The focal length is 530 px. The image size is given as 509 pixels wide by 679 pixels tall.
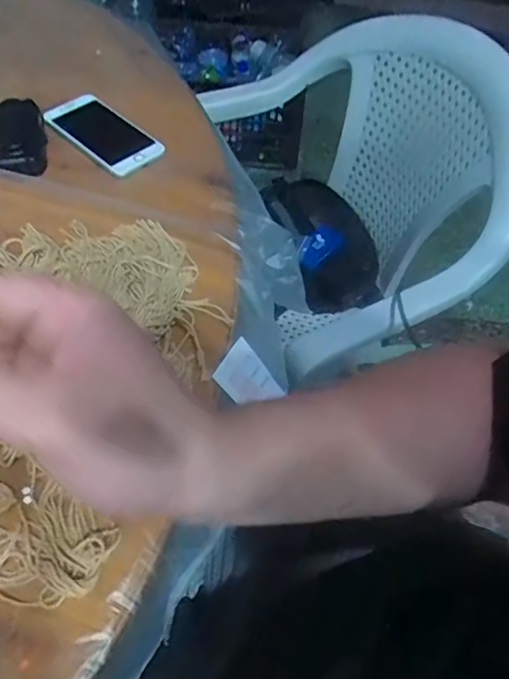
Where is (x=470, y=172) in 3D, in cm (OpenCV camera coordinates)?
(31.6, -24.5, 78.0)

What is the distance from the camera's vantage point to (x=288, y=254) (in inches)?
20.84

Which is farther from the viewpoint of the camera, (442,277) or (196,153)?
(442,277)

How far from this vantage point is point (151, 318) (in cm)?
41.4

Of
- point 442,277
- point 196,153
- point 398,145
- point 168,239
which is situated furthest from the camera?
point 398,145

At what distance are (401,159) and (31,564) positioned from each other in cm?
75.9

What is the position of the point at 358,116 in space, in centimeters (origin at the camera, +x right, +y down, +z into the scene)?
(16.8, -36.1, 86.0)

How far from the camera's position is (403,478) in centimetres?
31.1

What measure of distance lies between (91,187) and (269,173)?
1175 millimetres

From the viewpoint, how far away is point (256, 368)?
445 millimetres

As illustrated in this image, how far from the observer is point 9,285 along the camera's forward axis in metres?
0.212

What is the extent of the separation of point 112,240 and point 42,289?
0.886 ft

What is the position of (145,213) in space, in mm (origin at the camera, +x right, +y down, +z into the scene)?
(-100, -116, 490)

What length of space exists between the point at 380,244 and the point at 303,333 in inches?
13.60

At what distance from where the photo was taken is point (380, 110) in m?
0.834

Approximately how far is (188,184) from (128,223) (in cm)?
7.3

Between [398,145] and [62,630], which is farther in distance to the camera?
[398,145]

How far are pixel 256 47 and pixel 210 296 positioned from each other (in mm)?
1232

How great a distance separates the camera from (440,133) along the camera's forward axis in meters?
0.772

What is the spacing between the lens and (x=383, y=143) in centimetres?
86.1

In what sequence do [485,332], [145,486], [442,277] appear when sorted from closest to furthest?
[145,486] < [442,277] < [485,332]

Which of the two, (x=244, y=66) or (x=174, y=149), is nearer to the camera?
(x=174, y=149)

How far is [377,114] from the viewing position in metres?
0.843
